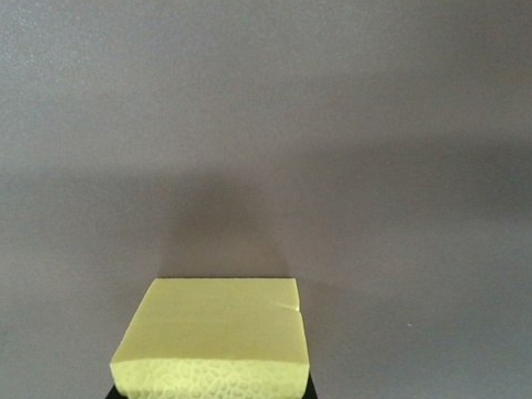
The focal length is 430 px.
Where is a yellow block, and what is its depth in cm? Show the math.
Location: (209, 363)
Opposite edges: (118, 389), (305, 389)
Size in pixels = 305 - 118 = 187 px
Physical size ≈ 5.6 cm
Depth = focal length · physical size / size in pixels = 430 · 5.6 / 187 = 12.9 cm
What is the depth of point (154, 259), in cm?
18.0
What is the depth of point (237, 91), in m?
0.16
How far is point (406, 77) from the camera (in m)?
0.16
